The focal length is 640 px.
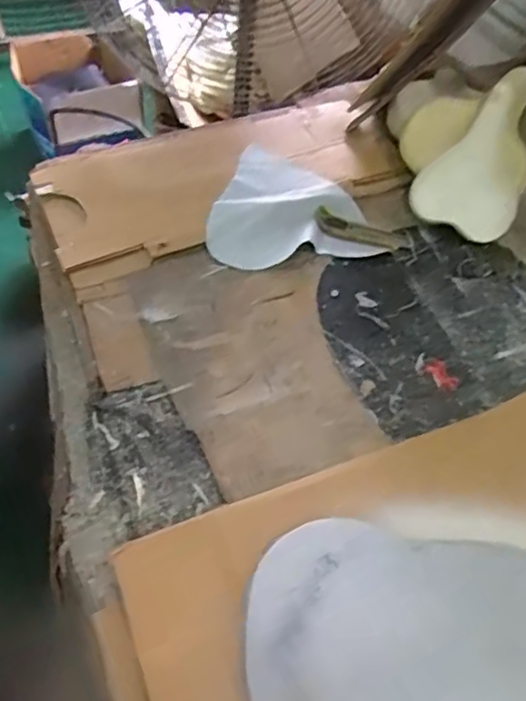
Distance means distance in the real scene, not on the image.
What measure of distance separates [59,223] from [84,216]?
0.138 feet

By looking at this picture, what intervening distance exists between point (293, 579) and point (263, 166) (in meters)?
0.677

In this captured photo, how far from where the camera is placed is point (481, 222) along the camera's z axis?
3.295 feet

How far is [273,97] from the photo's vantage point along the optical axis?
155.3cm

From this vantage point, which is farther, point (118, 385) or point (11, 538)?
point (11, 538)

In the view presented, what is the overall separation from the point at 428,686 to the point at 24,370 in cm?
147.4

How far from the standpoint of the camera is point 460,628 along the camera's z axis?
0.638 metres

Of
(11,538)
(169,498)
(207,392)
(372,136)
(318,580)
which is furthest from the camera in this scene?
(11,538)

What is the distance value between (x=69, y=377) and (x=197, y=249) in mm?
274

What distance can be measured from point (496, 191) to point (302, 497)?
580mm

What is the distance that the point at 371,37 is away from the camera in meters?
1.372

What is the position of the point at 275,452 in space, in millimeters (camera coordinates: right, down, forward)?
(15, 125, 784)

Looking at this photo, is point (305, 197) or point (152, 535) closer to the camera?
point (152, 535)

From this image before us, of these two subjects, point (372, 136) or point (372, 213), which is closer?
point (372, 213)

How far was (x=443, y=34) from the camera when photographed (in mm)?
1038

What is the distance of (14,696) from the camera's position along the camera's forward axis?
115.0 centimetres

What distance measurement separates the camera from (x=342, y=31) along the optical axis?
142.9cm

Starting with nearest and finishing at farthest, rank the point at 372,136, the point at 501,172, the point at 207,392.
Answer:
the point at 207,392 → the point at 501,172 → the point at 372,136

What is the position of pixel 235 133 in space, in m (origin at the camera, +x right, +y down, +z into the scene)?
(-0.048, -0.380, 1.119)

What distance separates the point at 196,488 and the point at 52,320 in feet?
1.164

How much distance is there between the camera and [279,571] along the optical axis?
2.213ft

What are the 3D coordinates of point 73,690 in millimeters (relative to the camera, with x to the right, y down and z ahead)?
(-352, 631, 1176)

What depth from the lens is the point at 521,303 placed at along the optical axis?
0.953m
